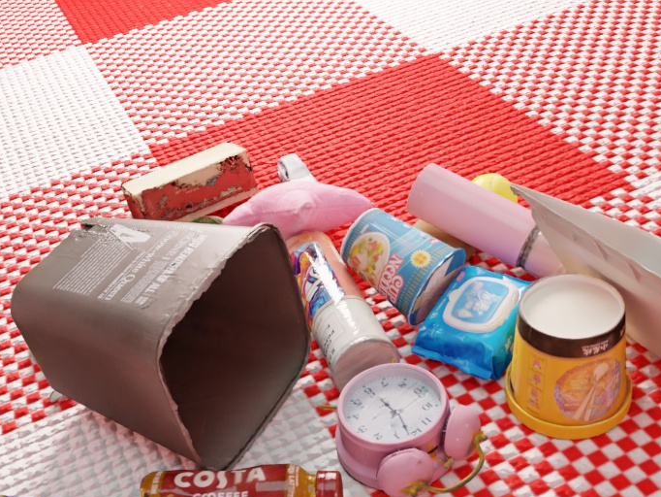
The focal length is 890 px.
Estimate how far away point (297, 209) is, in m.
1.039
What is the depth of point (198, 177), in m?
1.141
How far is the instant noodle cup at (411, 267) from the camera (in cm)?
95.8
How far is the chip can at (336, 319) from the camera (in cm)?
95.7
